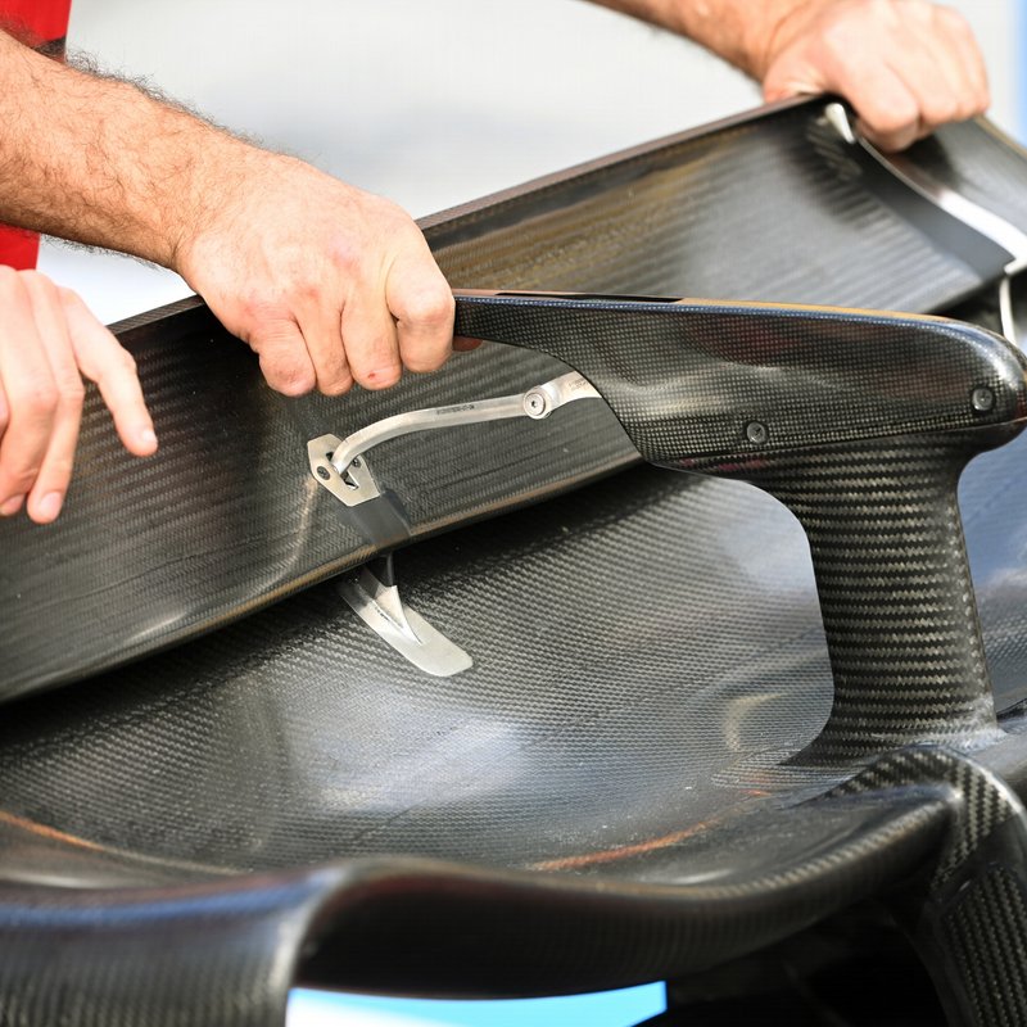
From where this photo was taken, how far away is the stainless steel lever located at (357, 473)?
I'd estimate 928 mm.
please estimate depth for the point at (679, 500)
About 1039 mm from the camera.
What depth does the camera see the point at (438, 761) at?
The point at (438, 761) sits about 895 mm away.
